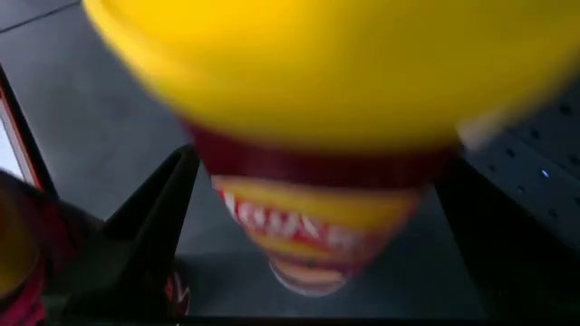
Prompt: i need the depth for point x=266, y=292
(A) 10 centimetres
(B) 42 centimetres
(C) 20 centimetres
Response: C

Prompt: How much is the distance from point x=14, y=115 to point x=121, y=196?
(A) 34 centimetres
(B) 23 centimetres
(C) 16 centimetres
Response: C

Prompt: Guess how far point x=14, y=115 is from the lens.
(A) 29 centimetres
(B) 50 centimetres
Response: A

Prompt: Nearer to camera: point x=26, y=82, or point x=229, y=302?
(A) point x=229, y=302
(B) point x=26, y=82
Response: A

